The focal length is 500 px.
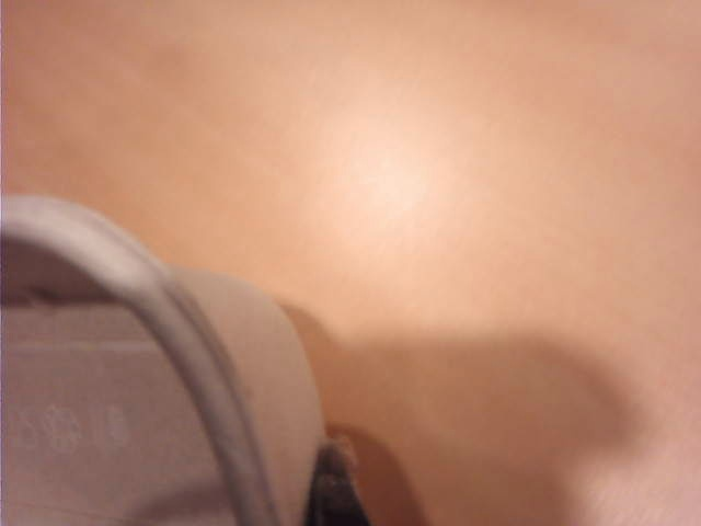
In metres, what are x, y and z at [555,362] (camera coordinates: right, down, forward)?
(0.047, 0.024, 0.118)

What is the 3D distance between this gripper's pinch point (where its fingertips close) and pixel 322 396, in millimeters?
42

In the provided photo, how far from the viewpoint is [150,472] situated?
133 millimetres

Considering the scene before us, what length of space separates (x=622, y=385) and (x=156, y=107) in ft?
0.690

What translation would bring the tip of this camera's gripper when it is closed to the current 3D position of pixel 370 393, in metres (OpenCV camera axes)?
(0.013, -0.002, 0.037)

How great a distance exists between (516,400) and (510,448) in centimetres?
1.1

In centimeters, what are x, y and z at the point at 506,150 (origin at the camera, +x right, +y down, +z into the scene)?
(4.4, -3.2, 14.6)

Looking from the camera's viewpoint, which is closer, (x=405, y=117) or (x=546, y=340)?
(x=546, y=340)

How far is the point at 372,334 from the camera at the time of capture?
139mm

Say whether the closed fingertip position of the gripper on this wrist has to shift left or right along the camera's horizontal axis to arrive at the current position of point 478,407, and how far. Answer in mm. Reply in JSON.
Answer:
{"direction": "right", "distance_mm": 38}

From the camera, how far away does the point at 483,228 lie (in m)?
0.139

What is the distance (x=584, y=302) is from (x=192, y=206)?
5.49 inches

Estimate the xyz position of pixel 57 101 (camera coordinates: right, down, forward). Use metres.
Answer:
(-0.157, -0.084, 0.262)

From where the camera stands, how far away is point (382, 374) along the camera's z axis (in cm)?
13.4

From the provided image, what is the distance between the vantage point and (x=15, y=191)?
0.797 ft

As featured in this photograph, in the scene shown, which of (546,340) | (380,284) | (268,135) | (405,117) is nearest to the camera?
(546,340)

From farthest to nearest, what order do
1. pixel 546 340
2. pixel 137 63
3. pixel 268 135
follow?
1. pixel 137 63
2. pixel 268 135
3. pixel 546 340

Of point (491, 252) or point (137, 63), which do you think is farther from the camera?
point (137, 63)

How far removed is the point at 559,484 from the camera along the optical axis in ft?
0.356

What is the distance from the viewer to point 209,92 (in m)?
0.213

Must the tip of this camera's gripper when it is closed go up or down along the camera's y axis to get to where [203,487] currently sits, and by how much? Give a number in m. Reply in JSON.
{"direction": "down", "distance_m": 0.020}

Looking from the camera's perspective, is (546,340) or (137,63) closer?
(546,340)

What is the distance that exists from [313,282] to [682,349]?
0.316 feet

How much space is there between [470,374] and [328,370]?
40 mm

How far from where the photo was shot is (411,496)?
0.119 metres

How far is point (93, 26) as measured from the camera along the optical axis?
0.280m

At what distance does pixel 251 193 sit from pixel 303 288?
0.047 m
